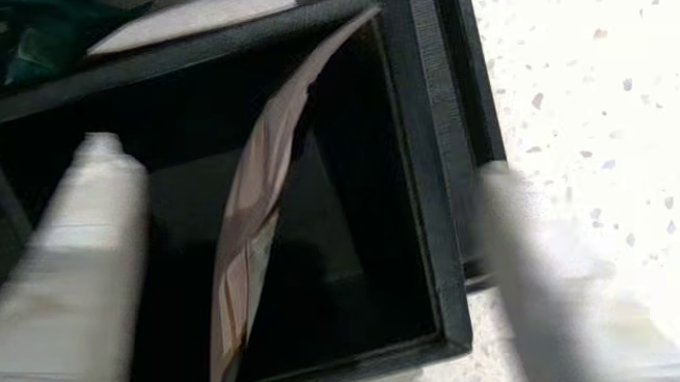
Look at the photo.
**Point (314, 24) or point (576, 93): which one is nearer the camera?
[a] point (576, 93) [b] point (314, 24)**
b

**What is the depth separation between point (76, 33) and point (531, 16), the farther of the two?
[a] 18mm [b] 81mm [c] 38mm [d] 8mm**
b

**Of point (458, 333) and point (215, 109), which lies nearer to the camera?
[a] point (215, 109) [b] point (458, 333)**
b

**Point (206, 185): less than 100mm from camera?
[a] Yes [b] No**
b

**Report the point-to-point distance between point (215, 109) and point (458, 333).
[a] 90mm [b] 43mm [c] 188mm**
a

